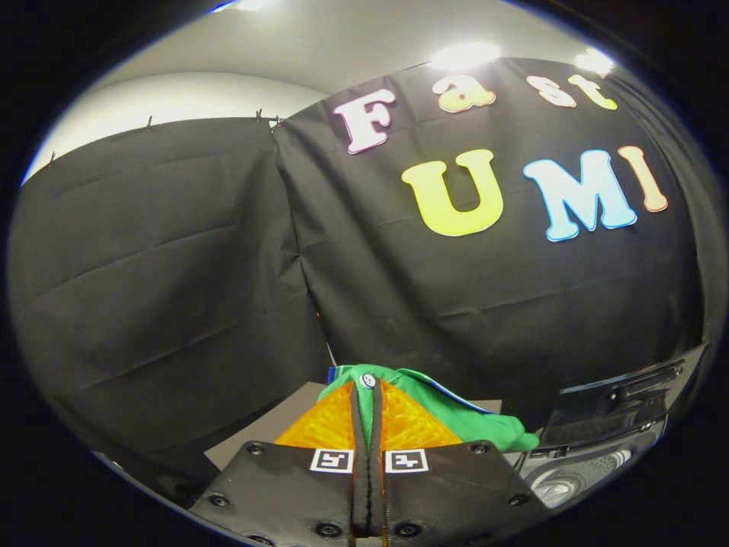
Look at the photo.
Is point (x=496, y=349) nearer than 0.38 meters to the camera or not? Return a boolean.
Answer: false
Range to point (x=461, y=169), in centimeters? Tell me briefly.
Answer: Point (x=461, y=169) is at a depth of 72.1 centimeters.
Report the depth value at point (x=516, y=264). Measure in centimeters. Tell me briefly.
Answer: The camera is separated from point (x=516, y=264) by 67.3 centimeters.
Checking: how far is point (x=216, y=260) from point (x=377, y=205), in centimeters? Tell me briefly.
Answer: The distance of point (x=216, y=260) from point (x=377, y=205) is about 57.5 centimeters.
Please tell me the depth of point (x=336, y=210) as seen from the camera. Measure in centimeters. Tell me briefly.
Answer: Seen from the camera, point (x=336, y=210) lies at a depth of 88.5 centimeters.
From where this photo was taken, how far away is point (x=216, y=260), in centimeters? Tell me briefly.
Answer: Point (x=216, y=260) sits 69.0 centimeters from the camera.
